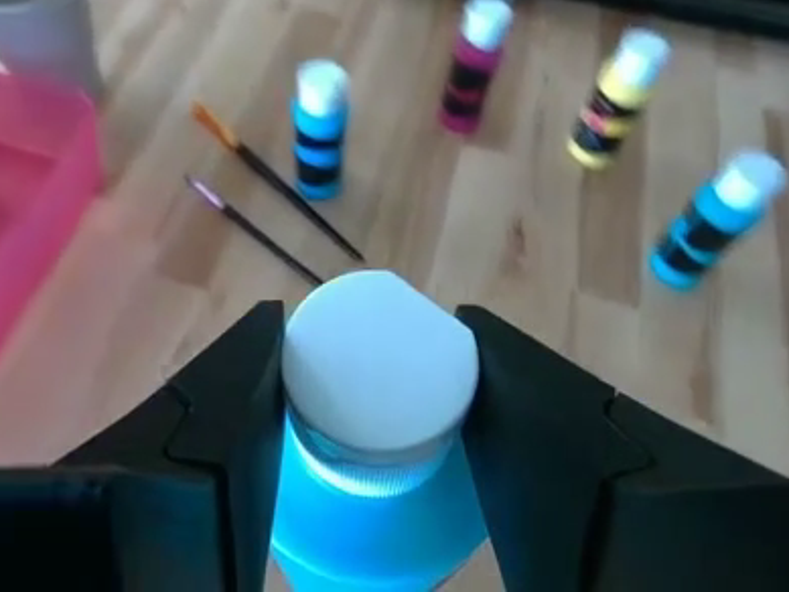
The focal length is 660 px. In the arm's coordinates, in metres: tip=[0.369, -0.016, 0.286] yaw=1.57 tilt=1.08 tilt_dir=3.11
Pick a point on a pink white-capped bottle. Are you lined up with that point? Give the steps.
Pink white-capped bottle: pixel (489, 13)
Spot straight below the gripper: (371, 347)
Offset right in the image ~ 0.115 m
Offset up in the image ~ 0.333 m
Image right, in the arm's axes = (cos(yaw), sin(yaw)) = (cos(1.57), sin(1.57)) = (0.001, 1.000)
Image up, in the arm's axes = (-sin(yaw), cos(yaw)) = (-1.000, 0.001)
Move = offset right * image right + offset up * image up = 0.115 * (0.001, 1.000) + 0.333 * (-1.000, 0.001) = (-0.333, 0.115) m
New position = tip + move = (0.369, -0.016) + (-0.333, 0.115) = (0.036, 0.099) m
Distance to move = sqrt((-0.333)**2 + 0.115**2) = 0.352 m
Lined up (within 0.02 m)? 0.352 >= 0.02, so no
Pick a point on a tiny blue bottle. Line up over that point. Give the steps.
Tiny blue bottle: pixel (723, 213)
Spot straight below the gripper: (371, 347)
Offset right in the image ~ 0.233 m
Offset up in the image ~ 0.194 m
Image right, in the arm's axes = (cos(yaw), sin(yaw)) = (cos(1.57), sin(1.57)) = (0.001, 1.000)
Image up, in the arm's axes = (-sin(yaw), cos(yaw)) = (-1.000, 0.001)
Move = offset right * image right + offset up * image up = 0.233 * (0.001, 1.000) + 0.194 * (-1.000, 0.001) = (-0.194, 0.233) m
New position = tip + move = (0.369, -0.016) + (-0.194, 0.233) = (0.175, 0.217) m
Distance to move = sqrt((-0.194)**2 + 0.233**2) = 0.303 m
Already lined up (within 0.02 m)? 0.303 >= 0.02, so no
